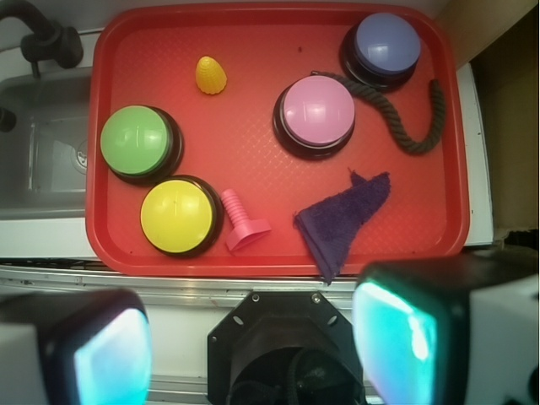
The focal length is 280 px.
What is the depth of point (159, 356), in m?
0.283
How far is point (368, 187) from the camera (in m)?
0.284
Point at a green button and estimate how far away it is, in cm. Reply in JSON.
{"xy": [136, 137], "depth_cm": 27.0}
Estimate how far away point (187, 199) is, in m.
0.262
